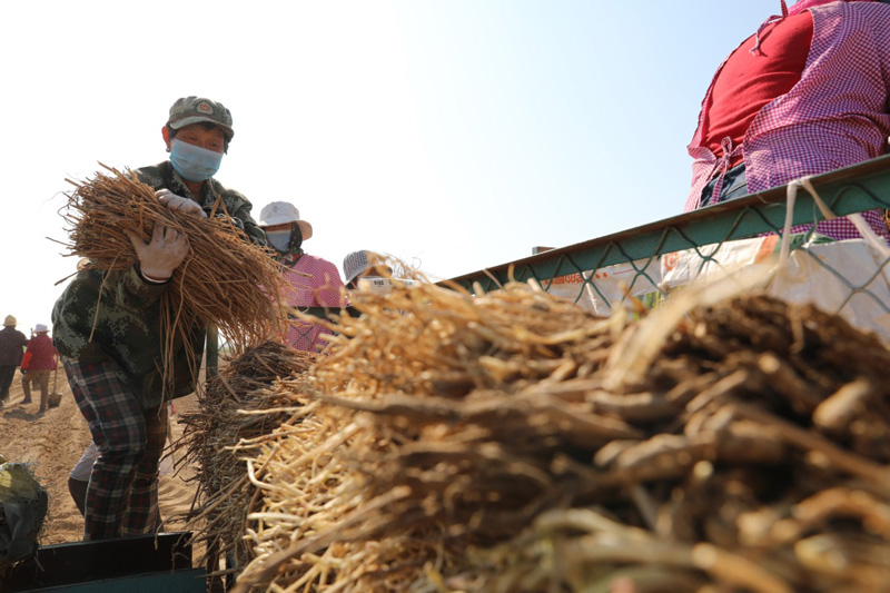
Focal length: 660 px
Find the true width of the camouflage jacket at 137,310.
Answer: Approximately 0.45 meters
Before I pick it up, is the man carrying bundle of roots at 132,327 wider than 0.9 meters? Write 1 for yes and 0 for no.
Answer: 0
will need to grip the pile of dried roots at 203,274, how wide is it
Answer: Approximately 0.45 meters
